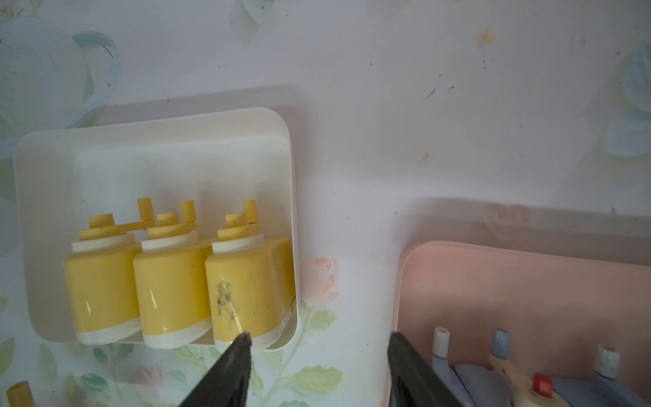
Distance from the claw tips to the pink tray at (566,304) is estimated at 233 mm.
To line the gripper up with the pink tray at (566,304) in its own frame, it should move 209 mm right and 64 mm down.
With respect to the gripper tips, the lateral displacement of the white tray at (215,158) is 107 mm left.
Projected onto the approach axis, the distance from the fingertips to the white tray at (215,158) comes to 165 mm.
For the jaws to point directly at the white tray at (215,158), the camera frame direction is up.
